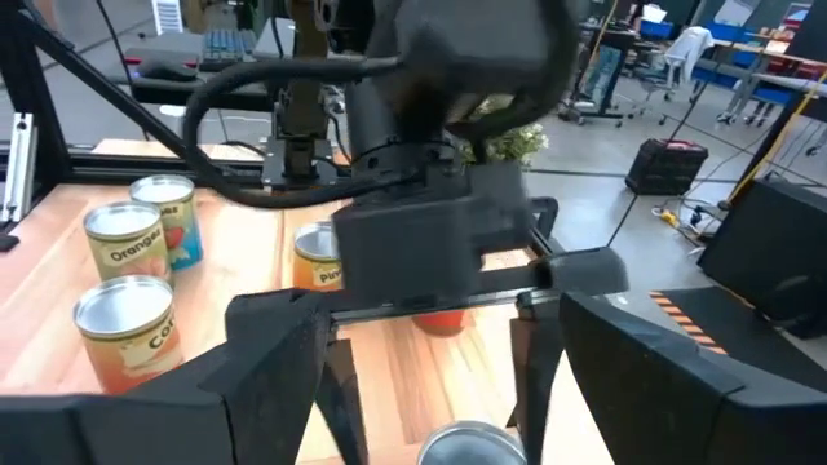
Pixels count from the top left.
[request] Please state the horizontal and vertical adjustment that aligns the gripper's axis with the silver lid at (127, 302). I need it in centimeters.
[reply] The alignment correction needed for the silver lid at (127, 302) in the tool frame is 24 cm left and 11 cm down.
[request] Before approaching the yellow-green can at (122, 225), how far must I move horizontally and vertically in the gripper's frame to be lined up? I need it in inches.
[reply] Move the gripper 12 in left and 3 in down.
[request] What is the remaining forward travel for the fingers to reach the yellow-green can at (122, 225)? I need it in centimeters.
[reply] Around 29 cm forward.
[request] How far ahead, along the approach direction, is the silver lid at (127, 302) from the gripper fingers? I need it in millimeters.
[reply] Roughly 196 mm.
